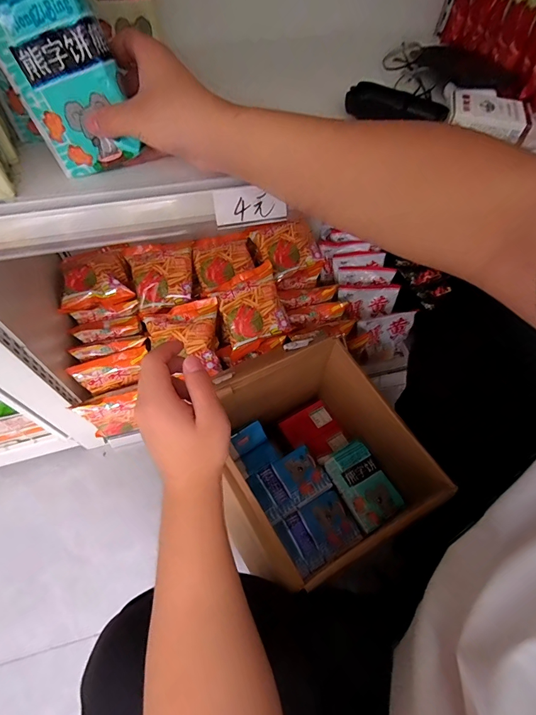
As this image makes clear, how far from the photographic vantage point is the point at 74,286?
0.681 meters

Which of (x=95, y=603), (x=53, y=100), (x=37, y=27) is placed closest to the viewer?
(x=37, y=27)

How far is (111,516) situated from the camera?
0.774 meters

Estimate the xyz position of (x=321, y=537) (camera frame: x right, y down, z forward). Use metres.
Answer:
(0.084, 0.283, 0.572)

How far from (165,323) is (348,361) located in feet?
1.073

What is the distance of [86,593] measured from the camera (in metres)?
0.709

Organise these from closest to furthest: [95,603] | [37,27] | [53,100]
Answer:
1. [37,27]
2. [53,100]
3. [95,603]

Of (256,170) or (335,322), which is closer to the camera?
(256,170)

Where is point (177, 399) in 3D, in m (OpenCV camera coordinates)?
(-0.079, 0.037, 0.318)

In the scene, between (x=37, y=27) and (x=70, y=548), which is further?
(x=70, y=548)

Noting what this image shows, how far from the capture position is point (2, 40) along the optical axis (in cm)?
28.7

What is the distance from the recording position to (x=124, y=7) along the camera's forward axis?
42.4 centimetres

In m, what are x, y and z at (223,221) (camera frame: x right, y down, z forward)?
(-0.047, -0.143, 0.384)

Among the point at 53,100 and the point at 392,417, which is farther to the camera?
the point at 392,417

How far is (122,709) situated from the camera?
0.325m

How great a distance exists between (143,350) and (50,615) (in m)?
0.530

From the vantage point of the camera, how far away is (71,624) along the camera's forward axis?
68.4 centimetres

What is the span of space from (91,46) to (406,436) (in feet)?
1.781

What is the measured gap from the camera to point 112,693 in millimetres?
330

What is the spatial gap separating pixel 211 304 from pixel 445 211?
0.460m

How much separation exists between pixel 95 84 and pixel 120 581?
801 millimetres

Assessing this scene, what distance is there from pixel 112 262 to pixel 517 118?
66.4 cm

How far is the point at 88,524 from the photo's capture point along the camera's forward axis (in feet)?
2.516
